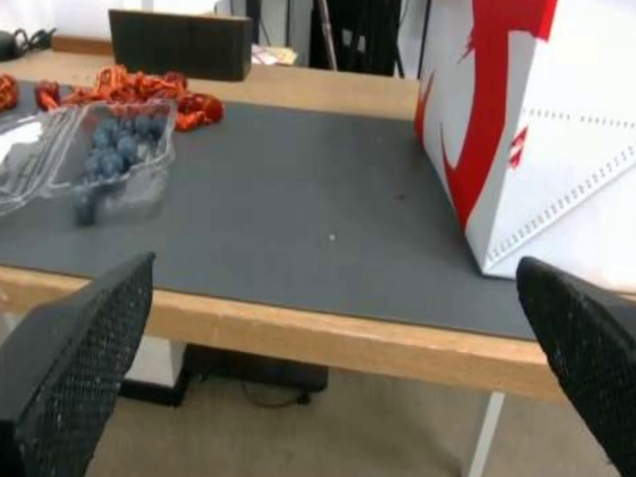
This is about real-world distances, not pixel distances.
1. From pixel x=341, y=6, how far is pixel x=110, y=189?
259.8 cm.
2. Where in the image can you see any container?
x=118, y=154
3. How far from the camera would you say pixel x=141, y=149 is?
46.0 cm.
